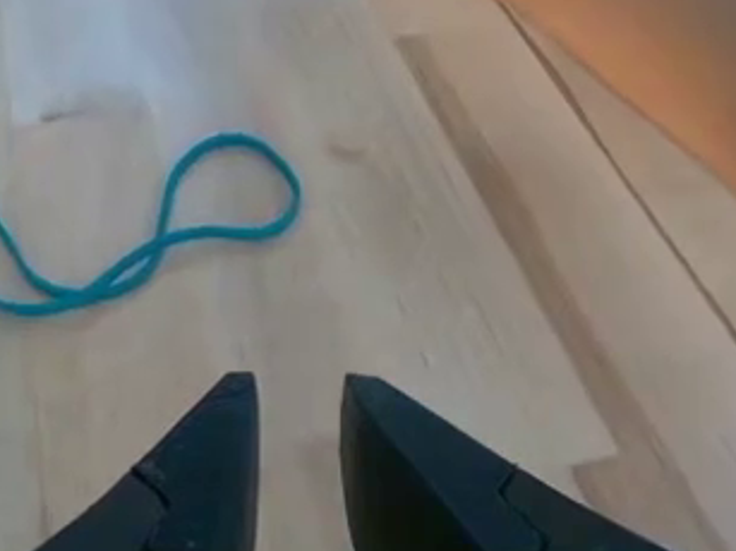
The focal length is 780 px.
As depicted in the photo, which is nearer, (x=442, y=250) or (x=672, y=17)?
(x=442, y=250)

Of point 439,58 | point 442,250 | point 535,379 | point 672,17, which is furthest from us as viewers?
point 439,58

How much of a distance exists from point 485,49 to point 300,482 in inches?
6.63

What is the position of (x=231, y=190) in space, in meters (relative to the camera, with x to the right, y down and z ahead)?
(-0.040, -0.025, 0.226)

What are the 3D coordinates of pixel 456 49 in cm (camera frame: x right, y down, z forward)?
(2.9, -7.7, 27.6)

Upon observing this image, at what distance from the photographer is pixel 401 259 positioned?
0.219 metres

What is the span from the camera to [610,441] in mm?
194

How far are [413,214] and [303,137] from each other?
0.043m

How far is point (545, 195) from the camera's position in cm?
23.9

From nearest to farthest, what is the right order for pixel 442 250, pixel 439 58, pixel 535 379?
pixel 535 379
pixel 442 250
pixel 439 58

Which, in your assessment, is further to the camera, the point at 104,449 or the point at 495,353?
the point at 495,353

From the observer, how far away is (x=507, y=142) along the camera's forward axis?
0.251m

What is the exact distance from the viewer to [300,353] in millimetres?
197

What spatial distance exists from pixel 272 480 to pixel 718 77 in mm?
172

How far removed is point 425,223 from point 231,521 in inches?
6.65

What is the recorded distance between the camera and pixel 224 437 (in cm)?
8.1

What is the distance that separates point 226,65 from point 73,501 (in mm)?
153

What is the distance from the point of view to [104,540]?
0.059 m

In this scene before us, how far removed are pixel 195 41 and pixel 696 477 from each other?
0.197m

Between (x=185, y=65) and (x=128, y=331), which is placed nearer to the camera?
(x=128, y=331)

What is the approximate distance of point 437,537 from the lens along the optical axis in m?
0.074

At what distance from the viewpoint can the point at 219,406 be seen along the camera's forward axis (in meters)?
0.091

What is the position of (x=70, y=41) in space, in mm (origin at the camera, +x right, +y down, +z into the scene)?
(-102, -80, 256)
